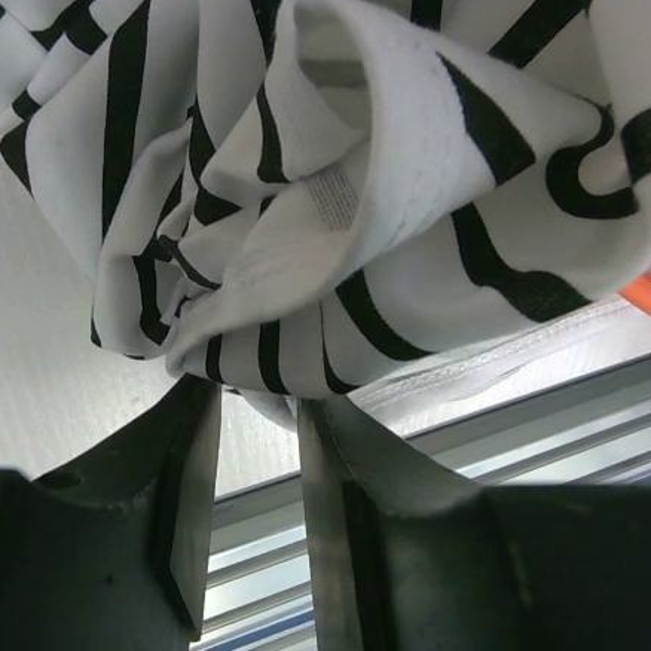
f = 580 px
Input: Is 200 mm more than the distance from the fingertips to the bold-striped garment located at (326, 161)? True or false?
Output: True
